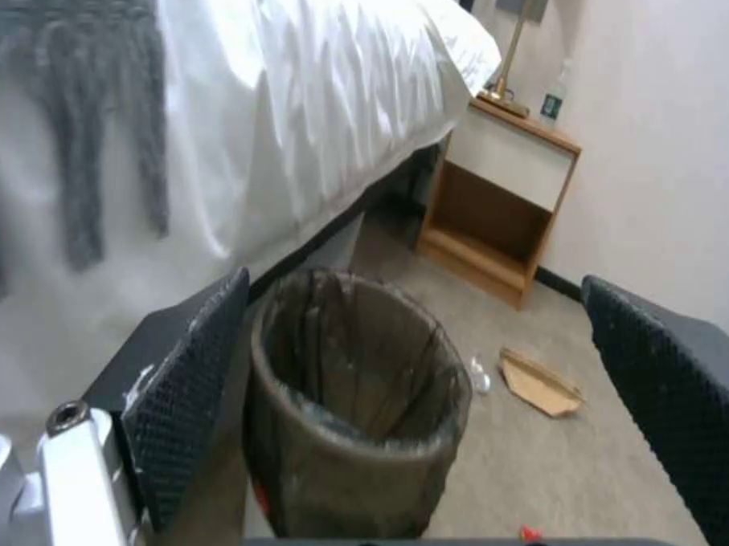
### Say the depth of the can seen at (359,409). Report lengths in centimeters.
57.5

### Say the depth of the spot at pixel (409,238). Report lengths in centimeters.
142.9

### Say the depth of the spot at pixel (657,251). Report lengths in centimeters.
136.2

